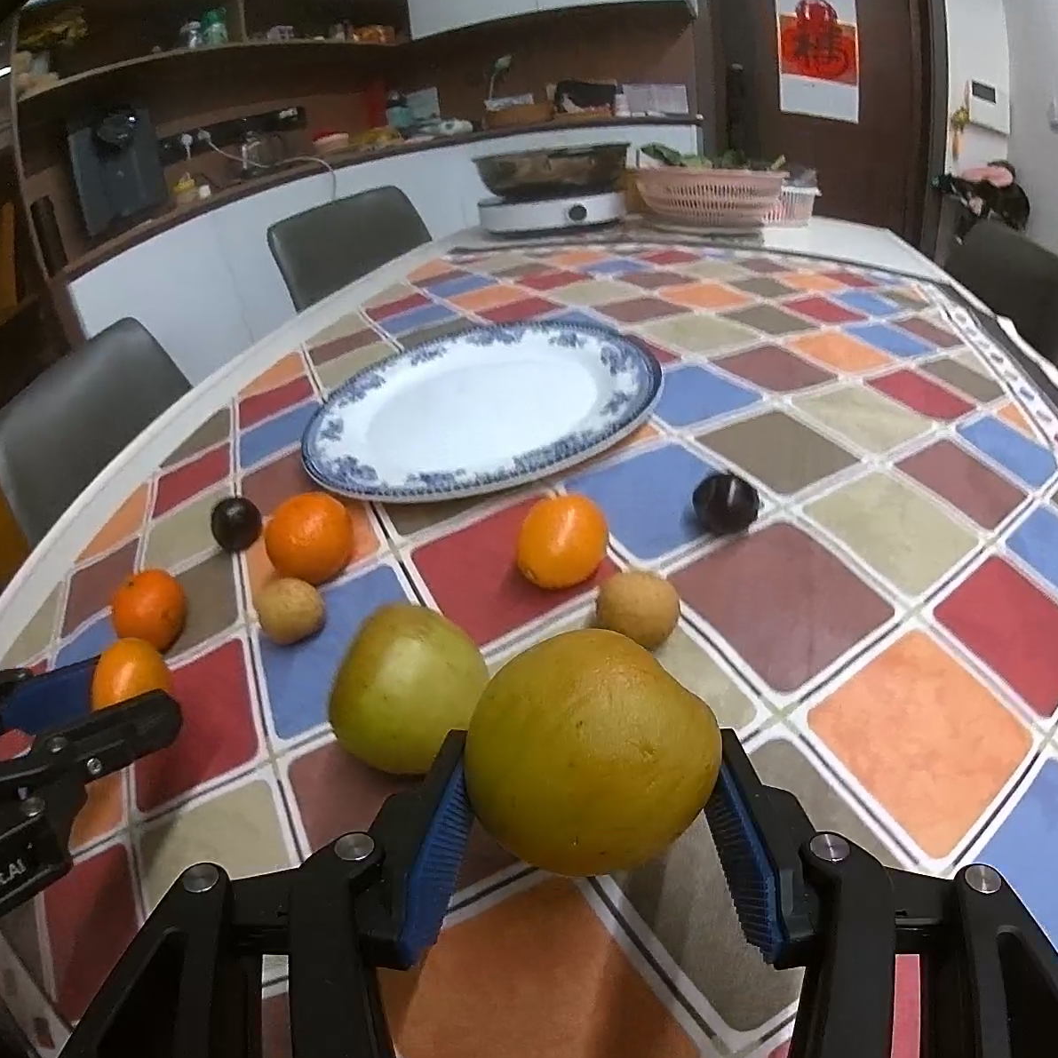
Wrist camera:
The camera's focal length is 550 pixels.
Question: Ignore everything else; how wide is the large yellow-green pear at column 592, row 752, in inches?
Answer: 1.8

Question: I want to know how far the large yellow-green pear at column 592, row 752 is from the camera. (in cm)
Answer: 8.7

